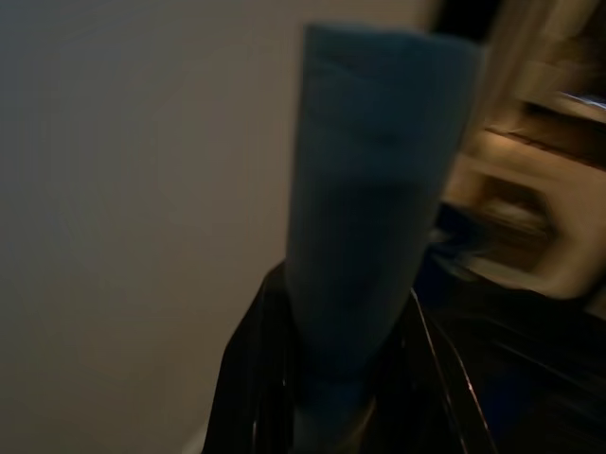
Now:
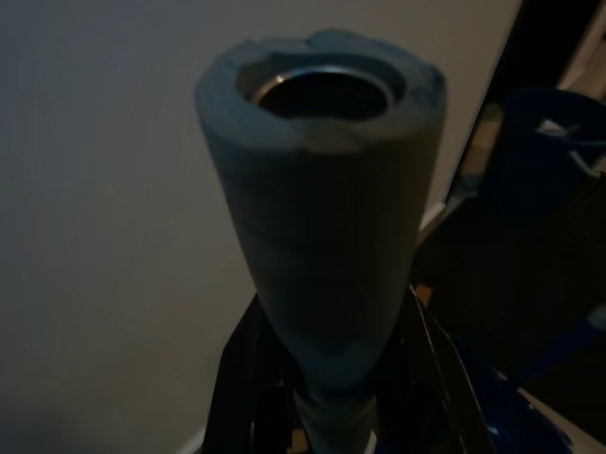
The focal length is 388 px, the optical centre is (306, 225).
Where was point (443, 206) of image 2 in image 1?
hidden
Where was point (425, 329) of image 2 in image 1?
on the gripper
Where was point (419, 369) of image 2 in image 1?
on the gripper
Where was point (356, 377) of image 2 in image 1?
on the gripper
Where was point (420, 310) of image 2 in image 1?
on the gripper
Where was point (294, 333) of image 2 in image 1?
on the gripper
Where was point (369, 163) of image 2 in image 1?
on the gripper
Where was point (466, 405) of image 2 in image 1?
on the gripper
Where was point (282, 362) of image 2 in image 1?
on the gripper
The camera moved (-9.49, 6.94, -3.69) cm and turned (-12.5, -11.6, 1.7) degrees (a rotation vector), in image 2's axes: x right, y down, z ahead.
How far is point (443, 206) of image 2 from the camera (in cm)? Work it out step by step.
In image 1: hidden, so can't triangulate
Depth by eye ≈ 88.3 cm
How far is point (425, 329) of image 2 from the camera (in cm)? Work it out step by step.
In image 1: it moves with the camera, so can't triangulate
Depth by eye ≈ 7.1 cm
